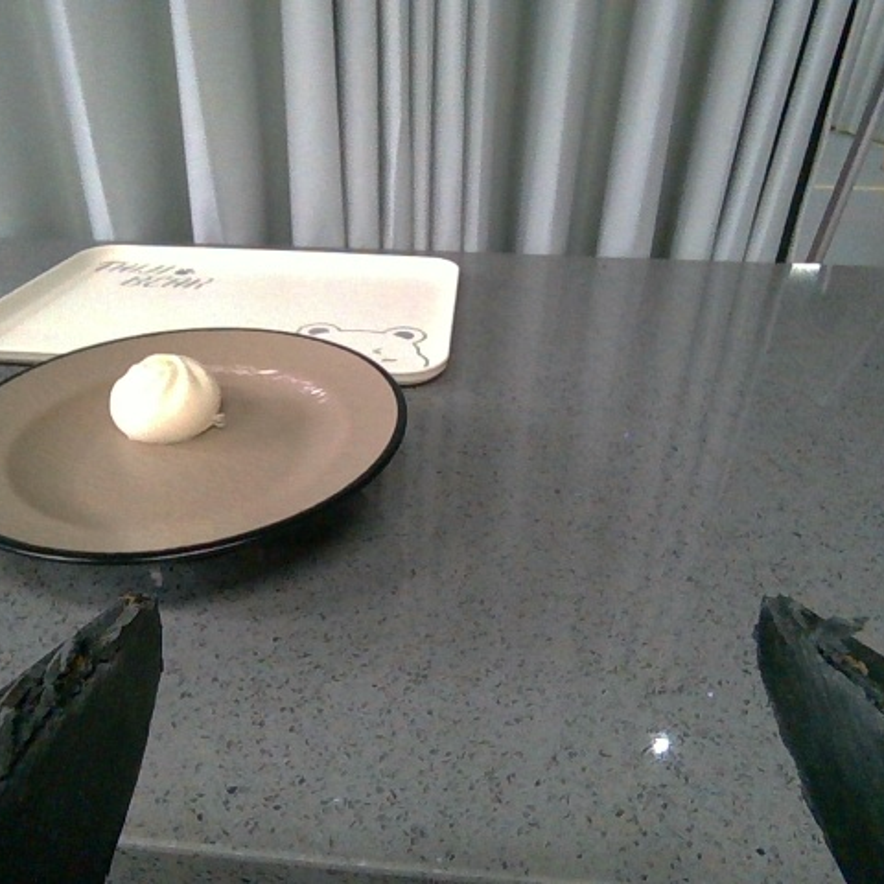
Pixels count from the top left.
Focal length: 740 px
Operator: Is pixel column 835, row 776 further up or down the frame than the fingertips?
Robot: down
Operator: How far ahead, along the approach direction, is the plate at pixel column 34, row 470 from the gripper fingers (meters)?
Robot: roughly 0.225 meters
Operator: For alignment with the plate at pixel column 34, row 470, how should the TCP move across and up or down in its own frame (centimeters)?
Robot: left: 17.8 centimeters and down: 11.6 centimeters
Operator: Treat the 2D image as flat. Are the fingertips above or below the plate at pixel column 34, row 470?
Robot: below
